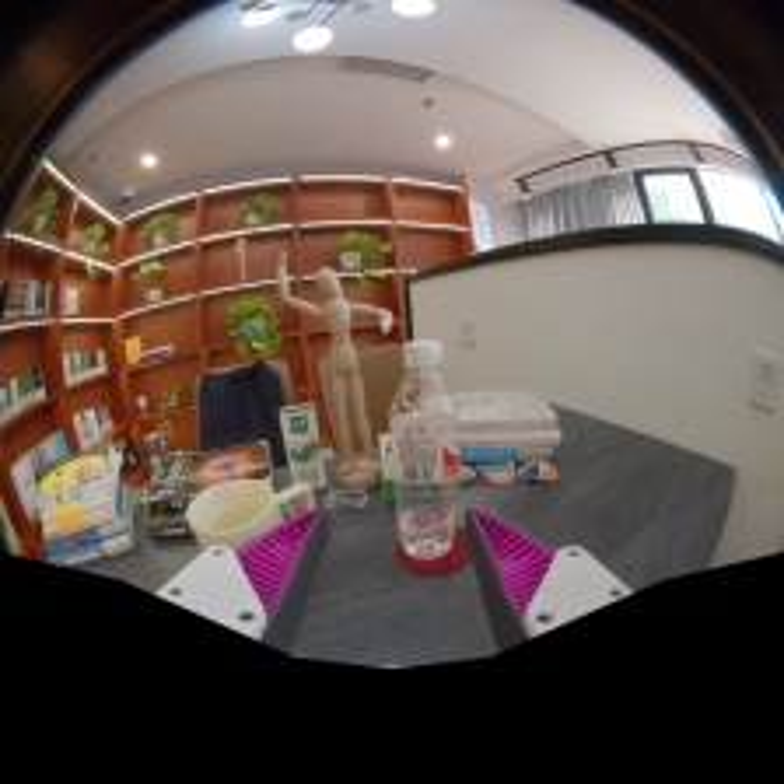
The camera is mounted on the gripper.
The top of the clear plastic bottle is 8.6 in above the table.
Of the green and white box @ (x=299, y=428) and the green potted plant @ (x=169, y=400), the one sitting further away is the green potted plant.
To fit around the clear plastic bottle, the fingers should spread 2.0 in.
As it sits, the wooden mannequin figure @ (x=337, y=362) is 12.1 in tall.
